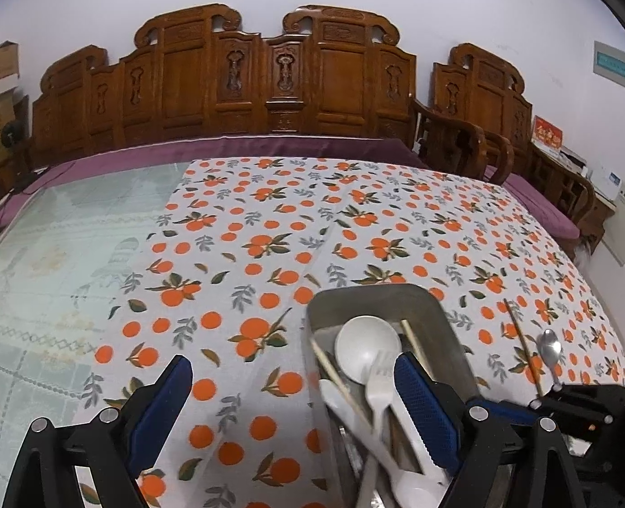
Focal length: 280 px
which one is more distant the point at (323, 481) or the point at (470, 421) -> The point at (323, 481)
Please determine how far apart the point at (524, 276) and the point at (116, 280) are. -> 60.0 cm
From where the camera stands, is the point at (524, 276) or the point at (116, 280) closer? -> The point at (116, 280)
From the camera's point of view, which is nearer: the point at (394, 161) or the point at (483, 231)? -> The point at (483, 231)
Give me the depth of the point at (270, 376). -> 21.7 cm
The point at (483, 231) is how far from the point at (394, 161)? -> 58.6 cm
